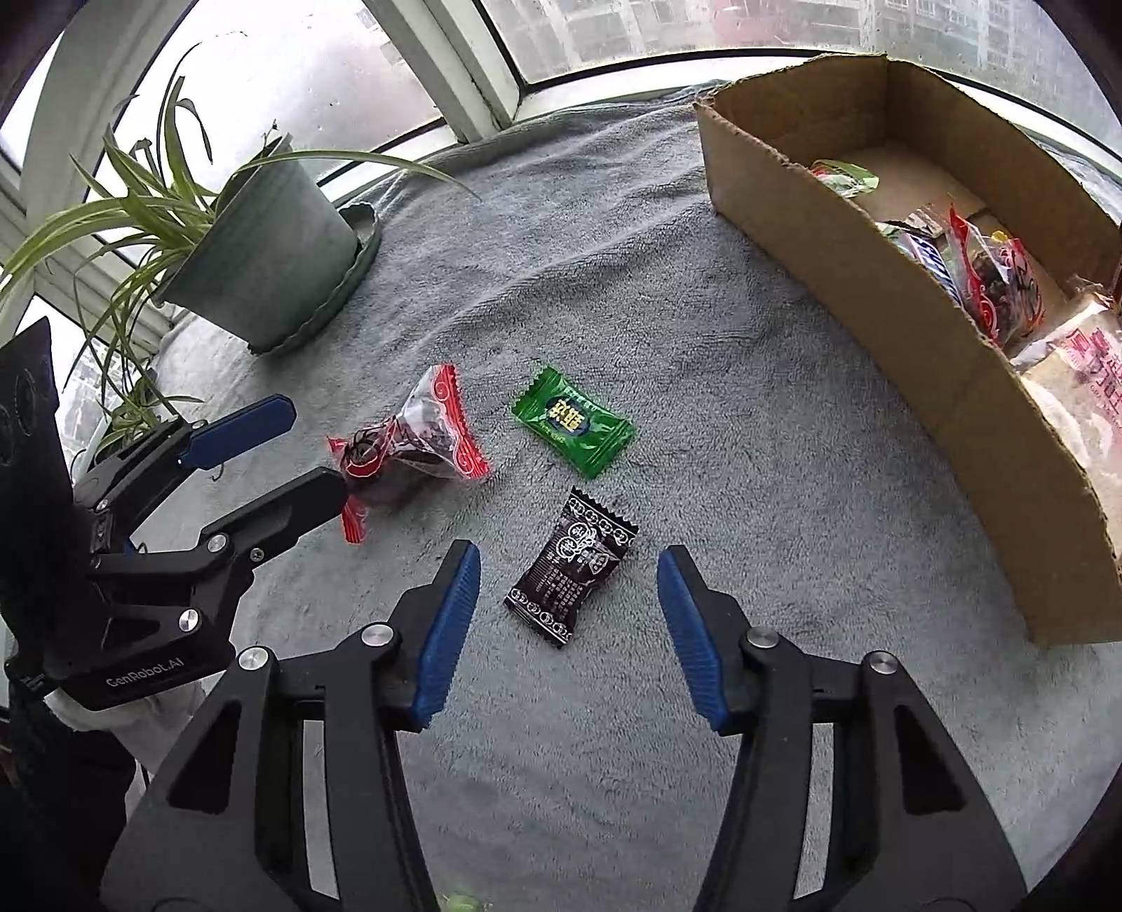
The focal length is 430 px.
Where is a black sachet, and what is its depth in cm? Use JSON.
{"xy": [572, 567], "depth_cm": 13.8}
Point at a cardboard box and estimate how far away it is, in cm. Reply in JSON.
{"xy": [912, 337], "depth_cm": 9.8}
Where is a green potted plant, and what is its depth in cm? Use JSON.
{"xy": [260, 253], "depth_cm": 19.8}
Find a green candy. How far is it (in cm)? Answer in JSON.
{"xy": [573, 419], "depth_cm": 16.1}
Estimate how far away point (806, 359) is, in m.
0.143
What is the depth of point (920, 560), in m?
0.104
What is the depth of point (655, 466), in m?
0.150
